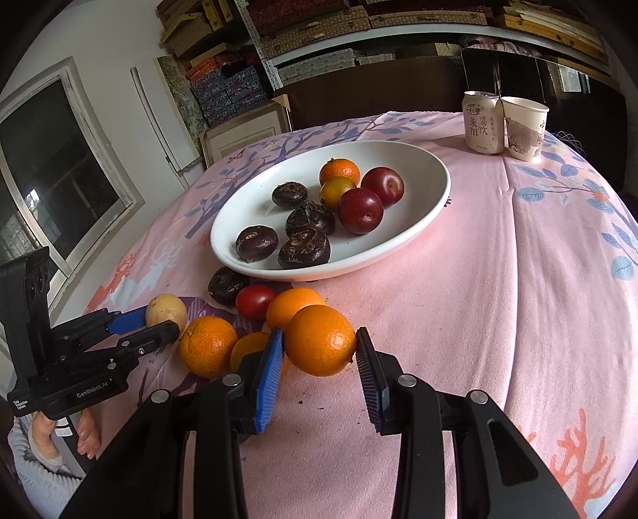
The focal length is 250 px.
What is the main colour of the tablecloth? The tablecloth is mainly pink.
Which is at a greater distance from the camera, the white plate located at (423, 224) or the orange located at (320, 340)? The white plate
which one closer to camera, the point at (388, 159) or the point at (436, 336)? The point at (436, 336)
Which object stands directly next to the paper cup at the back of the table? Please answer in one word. Can
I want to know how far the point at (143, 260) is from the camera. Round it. 14 inches
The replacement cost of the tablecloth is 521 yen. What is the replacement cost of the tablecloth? 521 yen
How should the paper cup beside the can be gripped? Gently, to avoid crushing it.
